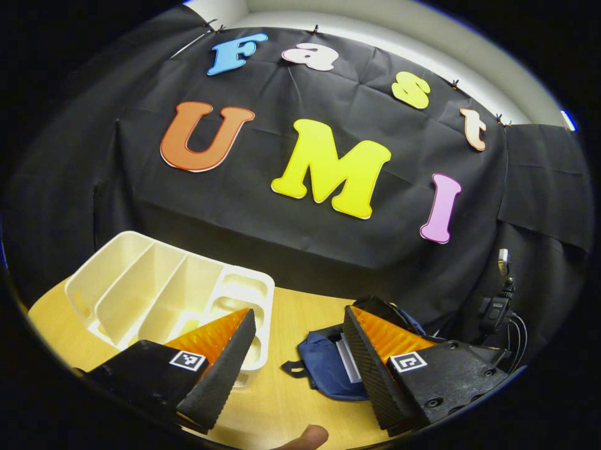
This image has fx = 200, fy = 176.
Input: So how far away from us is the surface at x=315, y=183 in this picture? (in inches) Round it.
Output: 24 in
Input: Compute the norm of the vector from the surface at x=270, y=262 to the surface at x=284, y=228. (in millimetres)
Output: 141 mm
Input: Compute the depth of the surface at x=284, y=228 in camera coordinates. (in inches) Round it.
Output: 25 in
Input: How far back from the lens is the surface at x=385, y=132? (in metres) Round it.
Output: 0.59 m
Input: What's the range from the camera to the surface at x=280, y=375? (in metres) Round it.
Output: 0.27 m
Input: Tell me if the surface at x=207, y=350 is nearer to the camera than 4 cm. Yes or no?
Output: No
